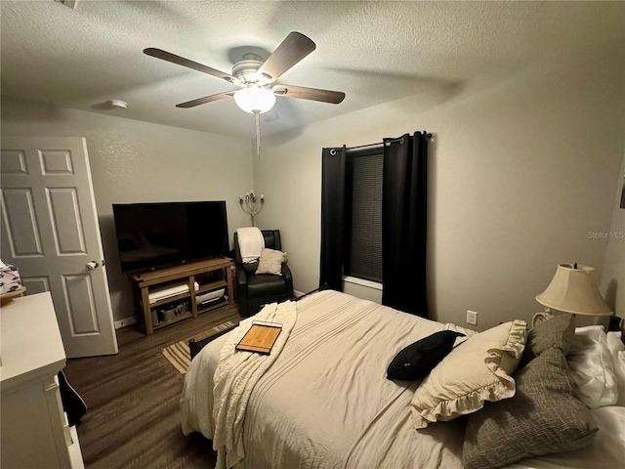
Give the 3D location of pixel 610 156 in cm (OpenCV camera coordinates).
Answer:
(193, -50, 165)

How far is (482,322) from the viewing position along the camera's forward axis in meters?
2.29

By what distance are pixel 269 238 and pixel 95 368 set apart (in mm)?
2276

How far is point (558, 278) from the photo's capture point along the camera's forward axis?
152 centimetres

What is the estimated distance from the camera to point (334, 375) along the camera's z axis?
1.30 metres

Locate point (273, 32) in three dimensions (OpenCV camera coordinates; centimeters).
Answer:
(-22, -115, 145)

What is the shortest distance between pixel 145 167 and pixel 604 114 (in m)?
4.18

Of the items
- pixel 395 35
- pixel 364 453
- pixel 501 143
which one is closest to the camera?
pixel 364 453

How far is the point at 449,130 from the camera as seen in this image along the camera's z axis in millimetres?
2262

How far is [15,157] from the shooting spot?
203cm

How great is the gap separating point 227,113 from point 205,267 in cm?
186

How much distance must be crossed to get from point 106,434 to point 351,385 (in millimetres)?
1676

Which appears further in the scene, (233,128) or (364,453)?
(233,128)

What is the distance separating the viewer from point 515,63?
6.04 ft

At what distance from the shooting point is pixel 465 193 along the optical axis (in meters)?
2.24

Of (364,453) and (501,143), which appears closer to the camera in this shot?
(364,453)

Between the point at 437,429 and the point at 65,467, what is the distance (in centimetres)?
143

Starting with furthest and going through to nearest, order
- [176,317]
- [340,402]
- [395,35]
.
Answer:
1. [176,317]
2. [395,35]
3. [340,402]

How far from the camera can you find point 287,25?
4.58ft

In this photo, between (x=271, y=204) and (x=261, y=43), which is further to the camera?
(x=271, y=204)

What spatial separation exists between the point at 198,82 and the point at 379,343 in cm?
234

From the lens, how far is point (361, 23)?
54.4 inches

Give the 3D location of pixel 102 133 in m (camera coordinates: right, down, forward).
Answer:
(-2.28, -1.10, 2.76)
